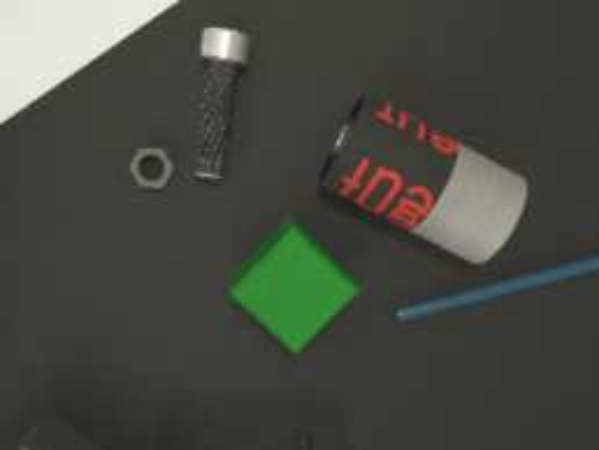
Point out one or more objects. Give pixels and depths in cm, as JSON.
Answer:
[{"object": "battery", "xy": [423, 179], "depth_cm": 21.7}, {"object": "cube", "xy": [293, 286], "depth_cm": 22.1}, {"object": "nut", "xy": [138, 168], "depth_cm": 23.8}, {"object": "bolt", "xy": [219, 93], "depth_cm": 23.3}]

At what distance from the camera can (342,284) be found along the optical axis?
0.222 metres

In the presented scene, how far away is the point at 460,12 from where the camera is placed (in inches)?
9.62

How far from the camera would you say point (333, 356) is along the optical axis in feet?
0.842

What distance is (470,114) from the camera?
0.249 metres
